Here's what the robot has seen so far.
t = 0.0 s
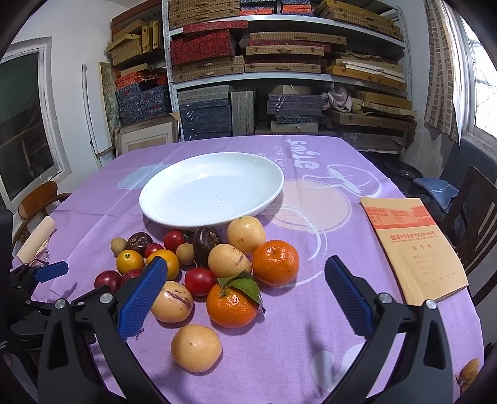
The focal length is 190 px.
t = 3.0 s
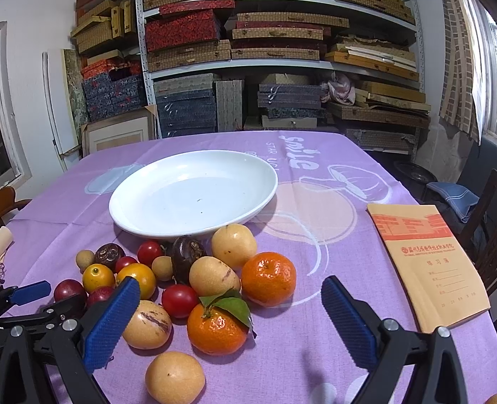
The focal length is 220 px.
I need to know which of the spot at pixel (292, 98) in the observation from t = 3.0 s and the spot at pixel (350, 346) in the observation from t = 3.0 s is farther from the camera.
It would be the spot at pixel (292, 98) in the observation from t = 3.0 s.
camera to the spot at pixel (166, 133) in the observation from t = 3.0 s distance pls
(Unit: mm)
1388 mm or so.
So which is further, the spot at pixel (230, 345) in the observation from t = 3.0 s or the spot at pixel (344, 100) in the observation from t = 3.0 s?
It would be the spot at pixel (344, 100) in the observation from t = 3.0 s.
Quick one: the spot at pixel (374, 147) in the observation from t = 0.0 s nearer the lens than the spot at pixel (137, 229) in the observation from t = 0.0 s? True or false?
False
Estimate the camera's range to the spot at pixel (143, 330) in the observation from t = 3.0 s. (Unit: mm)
Close to 130 mm.
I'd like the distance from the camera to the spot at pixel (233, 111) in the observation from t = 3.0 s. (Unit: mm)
1336 mm.
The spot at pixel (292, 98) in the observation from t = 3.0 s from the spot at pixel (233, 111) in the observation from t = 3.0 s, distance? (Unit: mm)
My estimate is 384 mm.
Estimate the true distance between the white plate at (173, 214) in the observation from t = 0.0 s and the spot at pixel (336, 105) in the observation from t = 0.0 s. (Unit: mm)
Just about 1440 mm.
